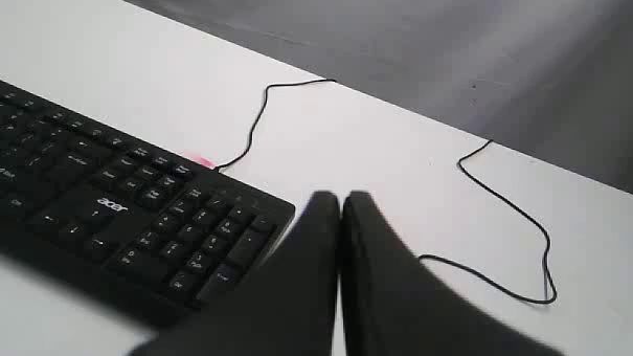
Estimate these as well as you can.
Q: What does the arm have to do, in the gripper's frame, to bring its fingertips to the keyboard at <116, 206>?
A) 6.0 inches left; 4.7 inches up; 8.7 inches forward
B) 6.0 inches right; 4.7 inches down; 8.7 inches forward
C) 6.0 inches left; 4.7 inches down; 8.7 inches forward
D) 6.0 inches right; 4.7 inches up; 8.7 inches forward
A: C
